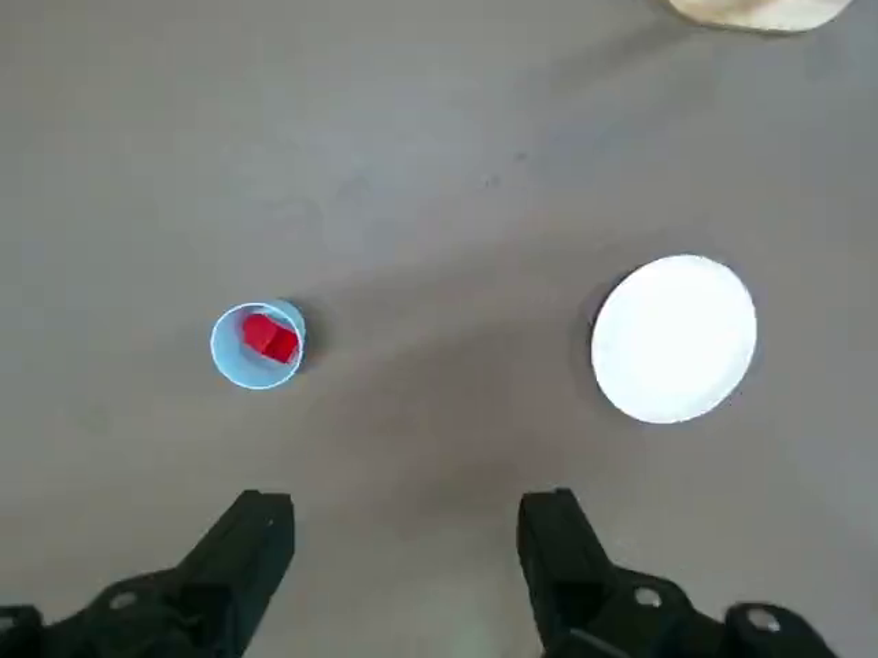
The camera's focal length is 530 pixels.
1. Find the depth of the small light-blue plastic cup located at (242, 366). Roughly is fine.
48 centimetres
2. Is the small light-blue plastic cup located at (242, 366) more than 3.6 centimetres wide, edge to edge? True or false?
true
